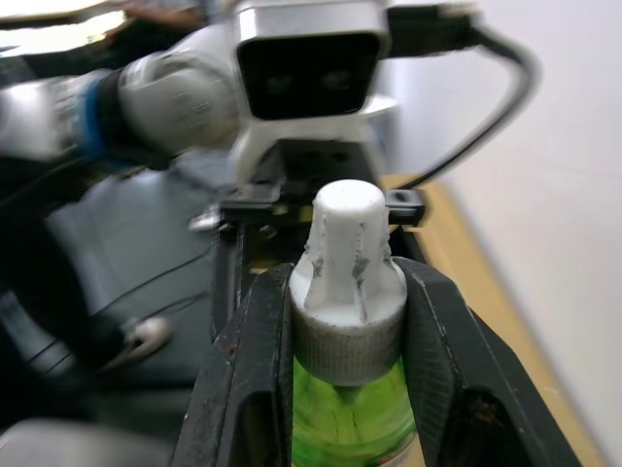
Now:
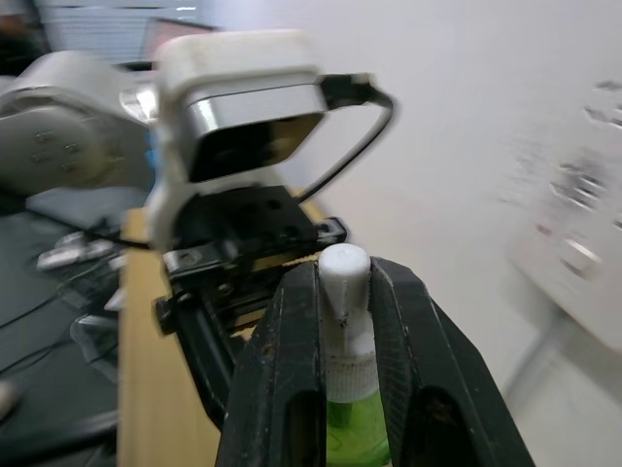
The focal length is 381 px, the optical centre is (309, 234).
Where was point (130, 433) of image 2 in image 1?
hidden
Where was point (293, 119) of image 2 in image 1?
moved
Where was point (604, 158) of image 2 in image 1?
out of view
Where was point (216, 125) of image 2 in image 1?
moved
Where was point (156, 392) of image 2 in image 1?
hidden
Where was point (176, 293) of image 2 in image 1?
moved
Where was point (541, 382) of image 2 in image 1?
out of view
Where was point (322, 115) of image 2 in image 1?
moved
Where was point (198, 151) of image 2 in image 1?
moved
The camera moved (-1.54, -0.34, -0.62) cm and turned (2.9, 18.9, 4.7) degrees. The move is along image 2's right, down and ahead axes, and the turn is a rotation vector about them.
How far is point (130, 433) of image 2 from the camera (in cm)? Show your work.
Match in image 1: hidden, so can't triangulate
Estimated depth: about 28.6 cm
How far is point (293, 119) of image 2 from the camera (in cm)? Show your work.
Match in image 1: it moved, so can't triangulate
Estimated depth: about 10.8 cm
